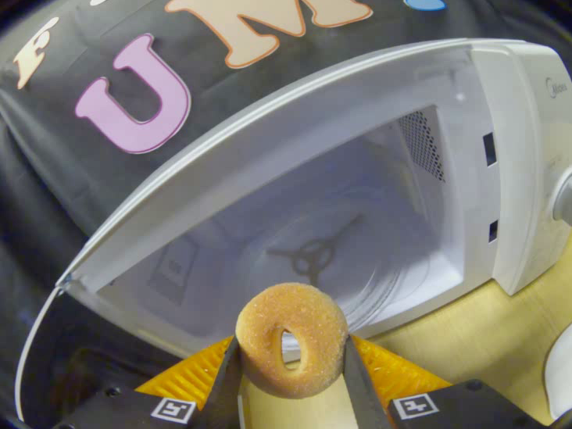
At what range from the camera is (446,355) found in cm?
16.6

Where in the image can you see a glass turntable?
(350, 261)

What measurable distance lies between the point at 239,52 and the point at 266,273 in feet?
1.528

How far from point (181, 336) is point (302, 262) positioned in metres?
0.175

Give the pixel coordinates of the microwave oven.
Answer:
(334, 183)

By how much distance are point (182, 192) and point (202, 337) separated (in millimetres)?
191

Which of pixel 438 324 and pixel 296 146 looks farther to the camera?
pixel 438 324

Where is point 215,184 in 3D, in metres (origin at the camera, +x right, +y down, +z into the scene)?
(-0.032, -0.016, 0.109)

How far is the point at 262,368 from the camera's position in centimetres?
10.8

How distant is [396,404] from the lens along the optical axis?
5.2 centimetres

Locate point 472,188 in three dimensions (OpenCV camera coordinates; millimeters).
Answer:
(119, -22, 127)

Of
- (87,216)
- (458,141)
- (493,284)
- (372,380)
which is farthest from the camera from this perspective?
(87,216)

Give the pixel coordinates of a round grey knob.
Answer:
[571,200]

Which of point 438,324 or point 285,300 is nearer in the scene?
point 285,300

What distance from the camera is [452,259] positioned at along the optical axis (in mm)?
195

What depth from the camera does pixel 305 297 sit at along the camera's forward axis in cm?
12.7

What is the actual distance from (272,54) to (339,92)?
0.440 meters

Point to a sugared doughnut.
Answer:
[291, 339]

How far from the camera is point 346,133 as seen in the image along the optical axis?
100mm

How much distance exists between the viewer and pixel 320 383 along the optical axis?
10.1 centimetres

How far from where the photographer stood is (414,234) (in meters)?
0.256
